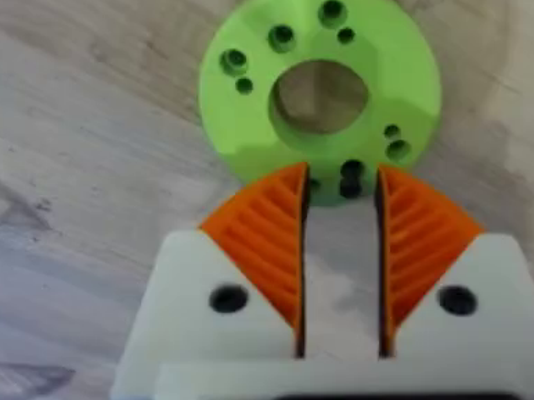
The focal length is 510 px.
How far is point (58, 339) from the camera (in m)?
0.282
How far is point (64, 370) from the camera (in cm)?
29.4
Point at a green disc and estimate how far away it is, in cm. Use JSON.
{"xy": [316, 18], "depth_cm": 17.5}
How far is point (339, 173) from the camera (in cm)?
21.1
